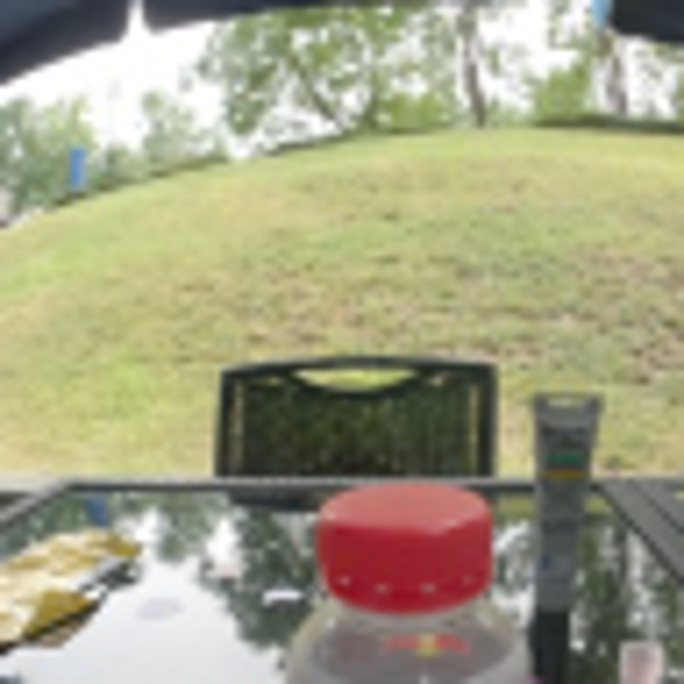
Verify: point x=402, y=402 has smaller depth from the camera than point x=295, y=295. Yes
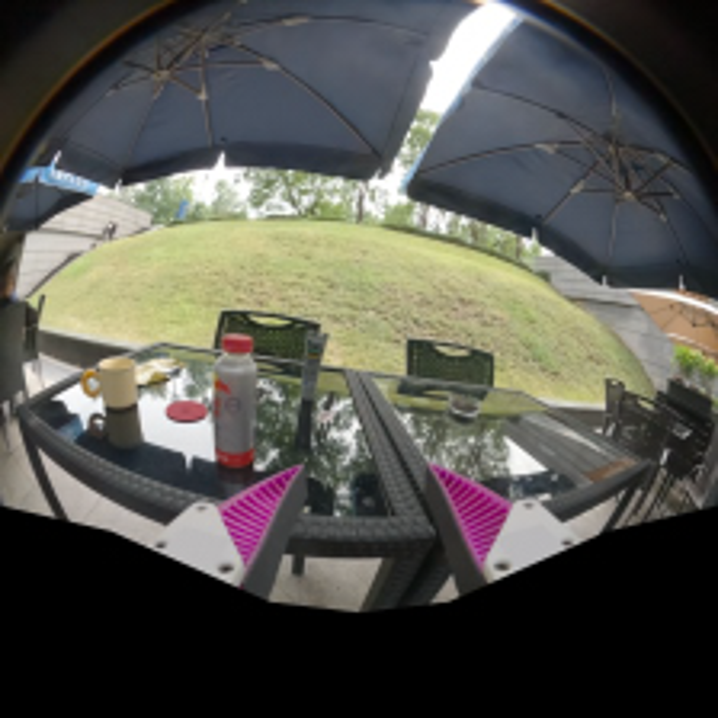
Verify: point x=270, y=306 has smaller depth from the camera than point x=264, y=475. No
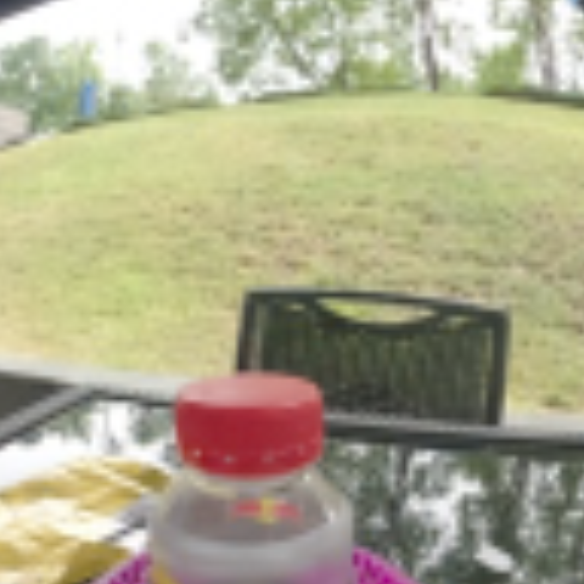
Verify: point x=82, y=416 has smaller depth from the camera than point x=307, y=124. Yes
